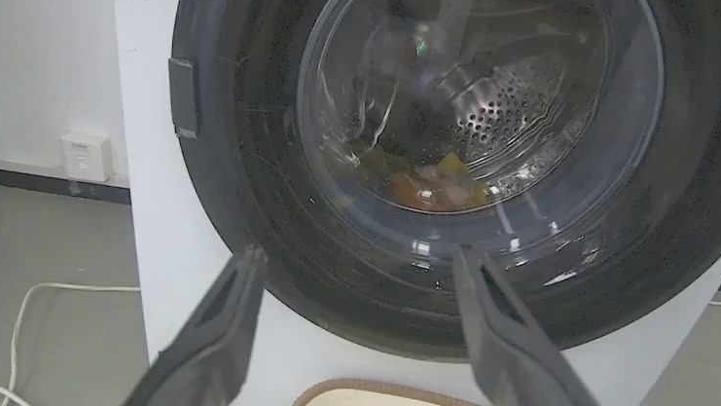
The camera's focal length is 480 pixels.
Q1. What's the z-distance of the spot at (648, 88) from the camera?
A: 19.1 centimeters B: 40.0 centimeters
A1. B

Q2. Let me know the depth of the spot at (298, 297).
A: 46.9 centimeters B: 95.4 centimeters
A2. A

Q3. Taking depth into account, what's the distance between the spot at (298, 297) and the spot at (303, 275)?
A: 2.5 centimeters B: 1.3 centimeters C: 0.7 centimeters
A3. A

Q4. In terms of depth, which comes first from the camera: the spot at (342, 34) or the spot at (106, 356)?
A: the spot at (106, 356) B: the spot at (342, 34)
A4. B

